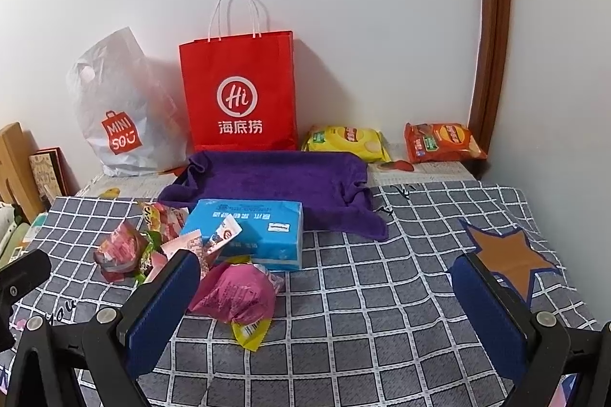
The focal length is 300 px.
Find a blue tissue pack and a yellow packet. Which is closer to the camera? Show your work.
Blue tissue pack: at (270, 236), depth ≈ 34.8 cm
Yellow packet: at (364, 143), depth ≈ 64.9 cm
Depths: 34.8 < 64.9
Closer: blue tissue pack
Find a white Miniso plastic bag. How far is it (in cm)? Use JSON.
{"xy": [131, 121], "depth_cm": 52.2}
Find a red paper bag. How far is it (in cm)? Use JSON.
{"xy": [238, 79], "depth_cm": 54.6}
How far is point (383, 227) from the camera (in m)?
0.433
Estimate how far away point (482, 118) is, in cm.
68.9
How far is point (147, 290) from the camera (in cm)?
7.4
